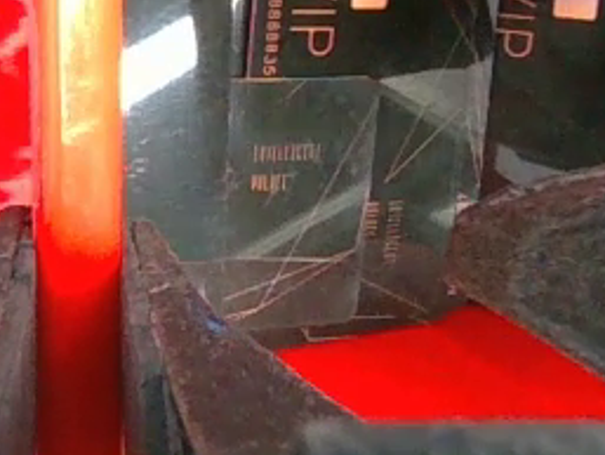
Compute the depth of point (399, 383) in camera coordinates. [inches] 8.6
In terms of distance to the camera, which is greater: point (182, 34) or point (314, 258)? point (314, 258)
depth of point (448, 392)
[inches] 8.6
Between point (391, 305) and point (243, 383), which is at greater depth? point (391, 305)
